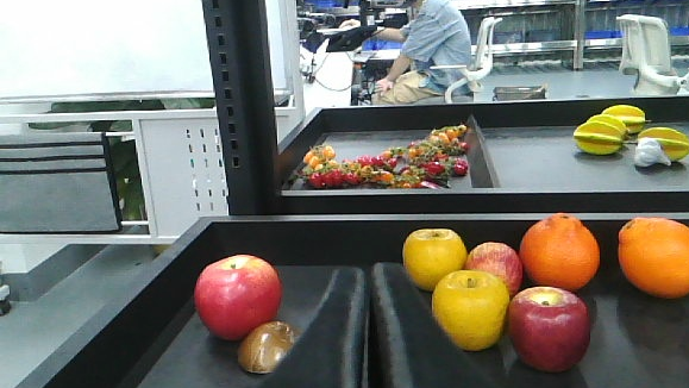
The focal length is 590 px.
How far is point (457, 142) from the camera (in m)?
1.376
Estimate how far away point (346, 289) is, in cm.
10.3
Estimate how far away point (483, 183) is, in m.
1.074
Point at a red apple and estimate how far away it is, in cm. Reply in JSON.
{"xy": [550, 329], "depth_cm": 56.5}
